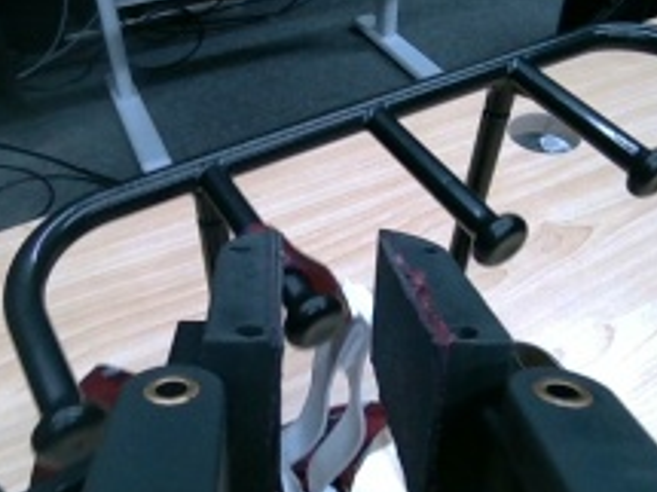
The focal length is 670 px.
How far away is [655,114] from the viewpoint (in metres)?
0.498

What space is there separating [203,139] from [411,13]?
31.90 inches

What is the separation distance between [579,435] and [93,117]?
166.3cm

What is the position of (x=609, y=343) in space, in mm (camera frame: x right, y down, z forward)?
(142, 50, 352)

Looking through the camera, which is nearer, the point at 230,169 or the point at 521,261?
the point at 230,169

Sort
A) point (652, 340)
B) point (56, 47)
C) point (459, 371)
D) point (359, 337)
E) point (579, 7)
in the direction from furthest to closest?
point (56, 47) > point (579, 7) > point (652, 340) > point (359, 337) > point (459, 371)

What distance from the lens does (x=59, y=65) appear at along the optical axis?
1753 mm

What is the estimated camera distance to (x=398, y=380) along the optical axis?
92 millimetres

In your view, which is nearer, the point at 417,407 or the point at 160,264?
the point at 417,407

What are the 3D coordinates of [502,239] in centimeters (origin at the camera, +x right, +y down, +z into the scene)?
(3.4, -0.1, 13.6)

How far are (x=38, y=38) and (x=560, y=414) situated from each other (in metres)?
1.872

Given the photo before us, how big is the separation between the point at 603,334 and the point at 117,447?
0.338 metres

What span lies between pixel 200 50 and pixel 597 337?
5.388 feet

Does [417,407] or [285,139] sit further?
[285,139]

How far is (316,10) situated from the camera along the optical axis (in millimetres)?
1969

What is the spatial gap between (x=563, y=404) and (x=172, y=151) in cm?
147.9

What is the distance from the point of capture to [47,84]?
5.540 ft

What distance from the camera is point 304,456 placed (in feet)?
0.620

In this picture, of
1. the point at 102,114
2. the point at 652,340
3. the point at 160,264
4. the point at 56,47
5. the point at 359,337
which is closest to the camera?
the point at 359,337

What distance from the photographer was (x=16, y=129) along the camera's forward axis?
5.063 feet

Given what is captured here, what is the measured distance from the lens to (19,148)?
1.491m

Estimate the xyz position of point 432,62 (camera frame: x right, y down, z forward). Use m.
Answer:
(0.261, -0.471, 1.741)

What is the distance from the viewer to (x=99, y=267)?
385 mm
